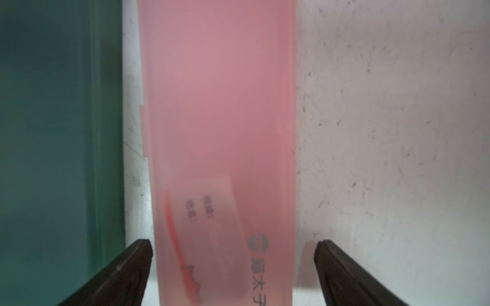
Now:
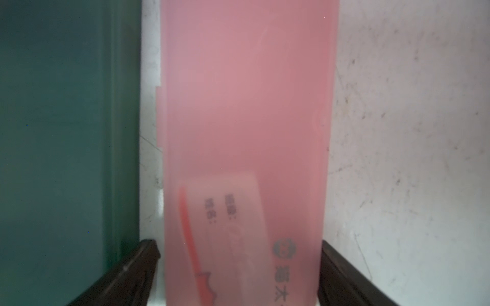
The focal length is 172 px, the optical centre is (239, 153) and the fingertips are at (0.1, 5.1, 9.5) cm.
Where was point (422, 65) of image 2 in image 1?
[375, 77]
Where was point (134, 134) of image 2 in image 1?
[118, 140]
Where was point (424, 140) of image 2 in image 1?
[378, 146]
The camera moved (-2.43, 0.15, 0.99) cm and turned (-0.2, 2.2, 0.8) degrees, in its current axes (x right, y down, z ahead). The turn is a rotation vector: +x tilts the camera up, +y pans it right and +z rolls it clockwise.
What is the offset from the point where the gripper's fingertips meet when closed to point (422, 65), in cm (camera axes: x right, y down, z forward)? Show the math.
In image 1: (375, 77)
Lens distortion: small
Corrected for the turn = (375, 77) rotated by (0.2, -2.2, -0.8) degrees = (364, 77)
Disparity in x = 364 - 422 = -58 px
Pixels from centre = 364 - 239 = 125 px
Depth = (focal length * move right - pixels from centre * move ahead) / disparity = (172 * (-2.43) - 125 * 0.99) / (-58) = (-417.96 - 123.75) / (-58) = -541.71 / (-58) = 9.3 cm
Right of the camera: about 10.0 cm
Down from the camera: about -4.5 cm
From the fingertips = (right, down, depth) - fingertips = (10.0, -4.5, 9.3) - (0.1, 5.1, 9.5) = (9.9, -9.6, -0.2) cm
Would closing now pinch that exact spot? no
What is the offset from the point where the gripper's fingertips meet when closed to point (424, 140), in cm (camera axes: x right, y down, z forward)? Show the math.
In image 1: (378, 146)
Lens distortion: small
Corrected for the turn = (378, 146) rotated by (0.2, -2.2, -0.8) degrees = (367, 144)
Disparity in x = 367 - 424 = -57 px
Pixels from centre = 367 - 239 = 128 px
Depth = (focal length * move right - pixels from centre * move ahead) / disparity = (172 * (-2.43) - 128 * 0.99) / (-57) = (-417.96 - 126.72) / (-57) = -544.68 / (-57) = 9.6 cm
Right of the camera = (x - centre x) * depth / focal length = (424 - 239) * 9.6 / 172 = 10.3 cm
Down from the camera = (y - centre y) * depth / focal length = (140 - 153) * 9.6 / 172 = -0.7 cm
From the fingertips = (right, down, depth) - fingertips = (10.3, -0.7, 9.6) - (0.1, 5.1, 9.5) = (10.2, -5.8, 0.1) cm
Would closing now pinch that exact spot? no
